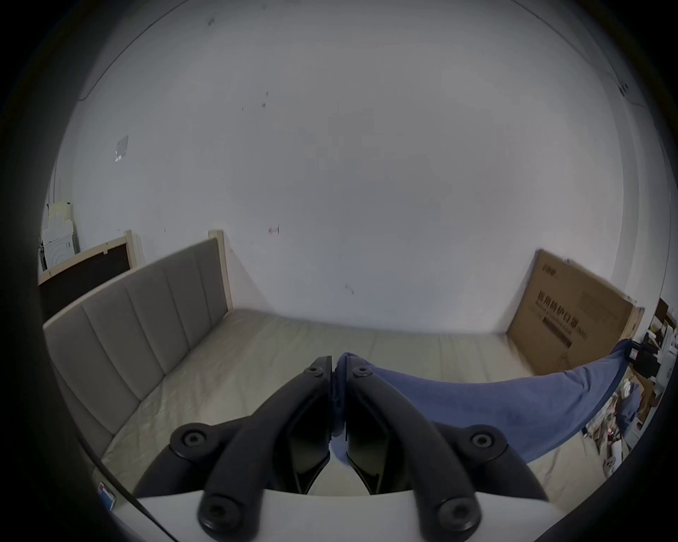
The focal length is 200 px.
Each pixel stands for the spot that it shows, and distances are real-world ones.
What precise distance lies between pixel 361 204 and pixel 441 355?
678 mm

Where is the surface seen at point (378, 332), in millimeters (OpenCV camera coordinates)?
(171, 266, 840)

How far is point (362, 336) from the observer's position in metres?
0.806

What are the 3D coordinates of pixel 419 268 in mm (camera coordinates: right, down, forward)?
(326, -13, 772)

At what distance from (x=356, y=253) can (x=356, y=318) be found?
0.989 feet

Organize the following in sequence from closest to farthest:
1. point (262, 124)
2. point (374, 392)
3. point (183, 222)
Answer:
point (374, 392) < point (262, 124) < point (183, 222)

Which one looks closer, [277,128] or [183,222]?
[277,128]

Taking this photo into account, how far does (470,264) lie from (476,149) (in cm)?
48.2

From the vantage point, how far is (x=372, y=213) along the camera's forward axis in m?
0.719

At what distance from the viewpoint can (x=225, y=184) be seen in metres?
0.732

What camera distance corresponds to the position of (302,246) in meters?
0.797

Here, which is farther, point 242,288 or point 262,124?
point 242,288

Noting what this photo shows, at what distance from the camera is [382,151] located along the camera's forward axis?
63.2 centimetres

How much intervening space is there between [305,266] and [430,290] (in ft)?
1.775

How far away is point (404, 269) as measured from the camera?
2.557ft

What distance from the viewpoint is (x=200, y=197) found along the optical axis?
2.493ft

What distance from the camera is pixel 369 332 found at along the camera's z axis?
0.835m

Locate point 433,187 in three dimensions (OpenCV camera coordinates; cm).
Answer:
(35.1, -31.7, 65.5)

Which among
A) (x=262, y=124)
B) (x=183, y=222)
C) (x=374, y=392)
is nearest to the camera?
(x=374, y=392)

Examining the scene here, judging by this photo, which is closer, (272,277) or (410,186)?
(410,186)

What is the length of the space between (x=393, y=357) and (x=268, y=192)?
807mm

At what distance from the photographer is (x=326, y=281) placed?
32.97 inches

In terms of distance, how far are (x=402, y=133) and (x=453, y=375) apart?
0.907 metres
